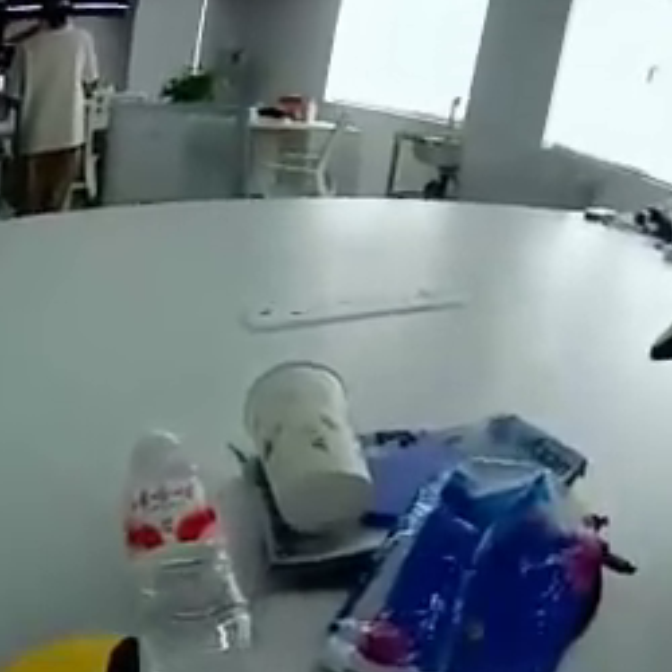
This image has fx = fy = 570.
5 inches of clearance, enough for the white paper cup seen at (299, 404)?
yes
For this image, determine the depth of the white paper cup seen at (299, 404).
12.3 inches
Estimate the camera's range to the plastic bottle seen at (197, 633).
8.3 inches
How far is the crinkly blue plastic bag seen at (466, 614) from where the picture was taken?
10.0 inches
